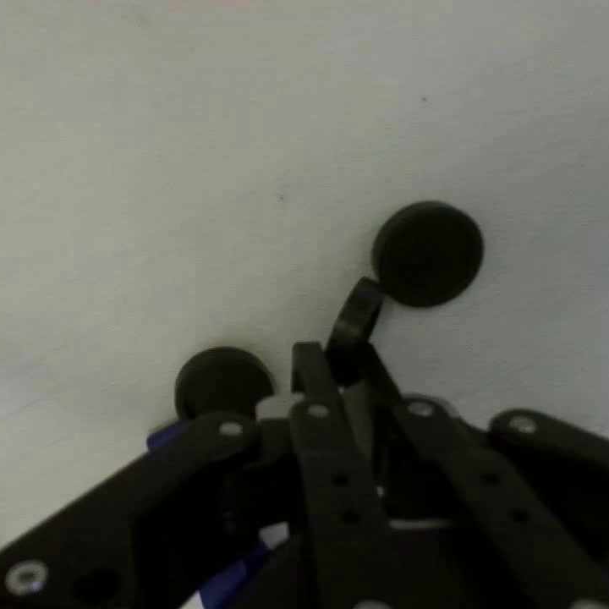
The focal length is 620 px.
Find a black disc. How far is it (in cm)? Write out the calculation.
Position in the image: (427, 246)
Endpoints: (402, 303), (450, 206)
Size in the image = √((450 − 402)² + (303 − 206)²) = 108 px
Actual size ≈ 3.0 cm
Depth = focal length × actual size ÷ size in the image = 620 × 3.0 ÷ 108 = 17.2 cm
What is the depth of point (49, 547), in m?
0.088
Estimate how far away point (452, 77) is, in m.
0.160
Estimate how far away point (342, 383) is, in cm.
16.2
